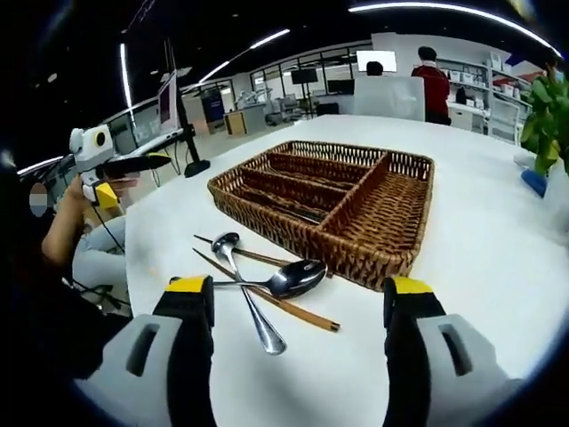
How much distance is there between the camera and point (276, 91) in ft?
17.18

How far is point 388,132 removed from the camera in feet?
2.01

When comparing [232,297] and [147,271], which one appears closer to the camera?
[232,297]

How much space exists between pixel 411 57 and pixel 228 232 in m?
5.13

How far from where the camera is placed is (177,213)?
363 millimetres

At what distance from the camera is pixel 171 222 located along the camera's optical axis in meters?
0.33

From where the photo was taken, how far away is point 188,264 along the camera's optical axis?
228 millimetres

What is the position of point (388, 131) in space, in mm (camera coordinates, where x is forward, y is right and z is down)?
(639, 364, -268)

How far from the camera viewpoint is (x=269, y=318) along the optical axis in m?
0.15

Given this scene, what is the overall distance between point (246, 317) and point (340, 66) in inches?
220.49

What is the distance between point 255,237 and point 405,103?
104.4cm

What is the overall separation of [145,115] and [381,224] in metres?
6.49

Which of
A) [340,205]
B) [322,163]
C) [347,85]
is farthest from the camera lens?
[347,85]

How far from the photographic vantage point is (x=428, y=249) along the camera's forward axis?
0.19 meters

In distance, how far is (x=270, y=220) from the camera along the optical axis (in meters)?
0.23

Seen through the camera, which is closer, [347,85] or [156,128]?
[347,85]

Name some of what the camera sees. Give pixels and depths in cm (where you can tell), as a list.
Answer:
- white desk (498, 267)
- wicker tray (356, 205): 24.8 cm

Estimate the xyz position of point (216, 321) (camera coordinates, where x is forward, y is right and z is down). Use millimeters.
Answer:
(151, -80, 124)
